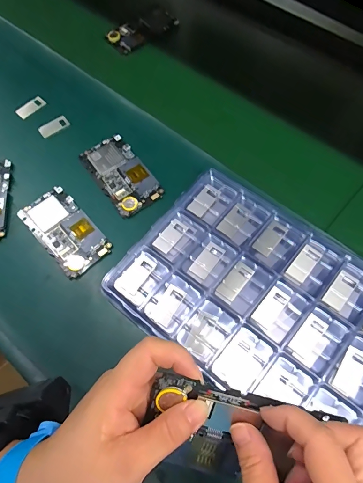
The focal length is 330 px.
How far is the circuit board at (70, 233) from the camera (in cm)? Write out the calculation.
Opposite edges: (38, 198), (93, 265)
True size: about 11.0 cm
Apparent size = sqrt((93 - 38)^2 + (265 - 198)^2) = 87 px
Depth = focal length * true size / apparent size = 330 * 11.0 / 87 = 41.7 cm
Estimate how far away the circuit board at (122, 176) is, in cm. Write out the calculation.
Opposite edges: (101, 141), (147, 206)
True size: about 10.7 cm
Apparent size = sqrt((147 - 101)^2 + (206 - 141)^2) = 80 px
Depth = focal length * true size / apparent size = 330 * 10.7 / 80 = 44.1 cm
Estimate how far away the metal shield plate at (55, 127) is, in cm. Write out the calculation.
Opposite edges: (40, 134), (67, 120)
True size: about 4.6 cm
Apparent size = sqrt((67 - 40)^2 + (134 - 120)^2) = 30 px
Depth = focal length * true size / apparent size = 330 * 4.6 / 30 = 50.6 cm
